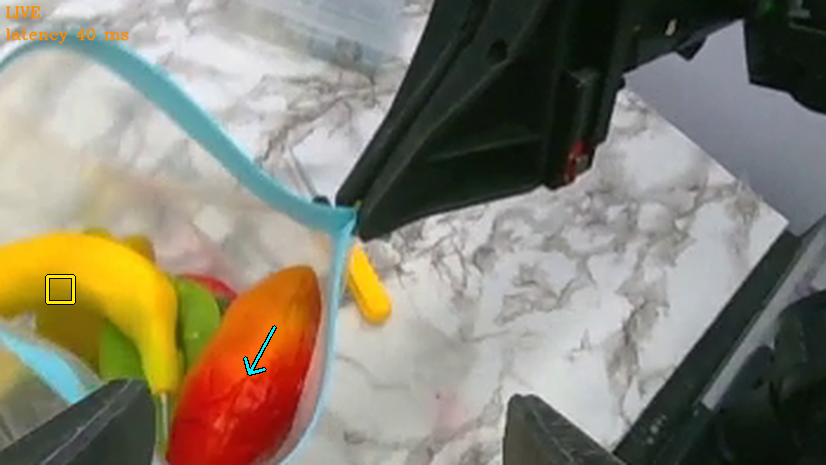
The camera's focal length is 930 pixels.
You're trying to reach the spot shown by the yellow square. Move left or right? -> left
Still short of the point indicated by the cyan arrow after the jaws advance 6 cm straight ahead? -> Yes
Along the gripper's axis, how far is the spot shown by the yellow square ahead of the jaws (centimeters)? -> 17.9
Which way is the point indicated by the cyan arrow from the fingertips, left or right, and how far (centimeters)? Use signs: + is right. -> -3.7
